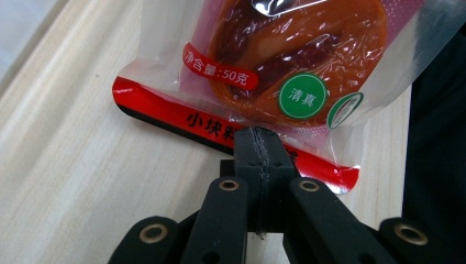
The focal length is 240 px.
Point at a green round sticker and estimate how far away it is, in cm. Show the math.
Pixel: (303, 91)
Edges: (279, 96), (326, 96)
Size in the image = 326 - 279 = 47 px
Physical size ≈ 1.8 cm
Depth = focal length * physical size / size in the image = 240 * 1.8 / 47 = 9.2 cm
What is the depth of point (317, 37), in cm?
8.7
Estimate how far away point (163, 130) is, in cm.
11.4
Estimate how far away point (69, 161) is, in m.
0.11
